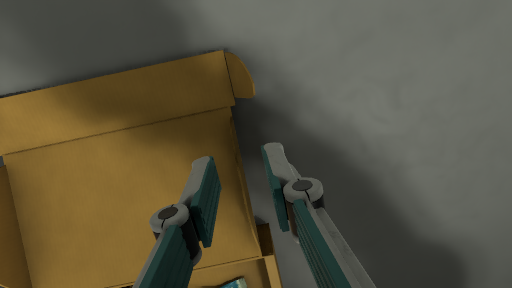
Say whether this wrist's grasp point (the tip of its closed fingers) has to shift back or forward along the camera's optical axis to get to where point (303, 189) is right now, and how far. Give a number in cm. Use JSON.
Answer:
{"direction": "back", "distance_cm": 5.0}

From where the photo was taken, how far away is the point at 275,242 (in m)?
0.284

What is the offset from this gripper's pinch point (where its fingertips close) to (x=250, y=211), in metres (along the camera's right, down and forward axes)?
(0.005, 0.028, 0.043)

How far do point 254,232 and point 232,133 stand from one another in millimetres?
73

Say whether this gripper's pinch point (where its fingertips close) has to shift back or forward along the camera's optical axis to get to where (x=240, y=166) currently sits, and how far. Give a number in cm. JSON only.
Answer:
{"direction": "forward", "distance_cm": 3.9}

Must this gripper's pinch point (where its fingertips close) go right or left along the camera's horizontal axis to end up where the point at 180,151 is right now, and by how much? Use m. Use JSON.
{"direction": "left", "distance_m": 0.052}

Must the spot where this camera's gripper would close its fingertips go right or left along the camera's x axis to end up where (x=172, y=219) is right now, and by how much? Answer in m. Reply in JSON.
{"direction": "left", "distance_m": 0.026}

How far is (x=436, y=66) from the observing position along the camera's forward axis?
239 millimetres

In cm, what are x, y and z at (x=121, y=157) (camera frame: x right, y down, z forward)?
(-10.8, 1.1, 23.4)

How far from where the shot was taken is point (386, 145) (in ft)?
0.846

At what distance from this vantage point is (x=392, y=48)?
0.762 feet

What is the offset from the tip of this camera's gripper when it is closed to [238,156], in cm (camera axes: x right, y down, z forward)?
(-0.4, -1.2, 4.0)

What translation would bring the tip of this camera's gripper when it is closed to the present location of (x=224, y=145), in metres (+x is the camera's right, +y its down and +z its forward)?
(-0.016, -0.020, 0.062)

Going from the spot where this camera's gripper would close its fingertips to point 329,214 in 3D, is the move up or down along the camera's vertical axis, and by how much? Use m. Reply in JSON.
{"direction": "down", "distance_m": 0.046}

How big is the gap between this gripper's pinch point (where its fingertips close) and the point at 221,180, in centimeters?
6.6

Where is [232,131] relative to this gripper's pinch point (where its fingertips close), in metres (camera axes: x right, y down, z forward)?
(-0.008, -0.030, 0.035)

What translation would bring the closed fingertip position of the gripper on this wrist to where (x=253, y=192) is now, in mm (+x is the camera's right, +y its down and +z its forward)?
(7, 23, 95)

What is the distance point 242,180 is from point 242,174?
0.036 feet

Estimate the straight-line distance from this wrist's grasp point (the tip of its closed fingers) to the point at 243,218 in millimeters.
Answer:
73

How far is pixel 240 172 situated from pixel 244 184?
15 mm
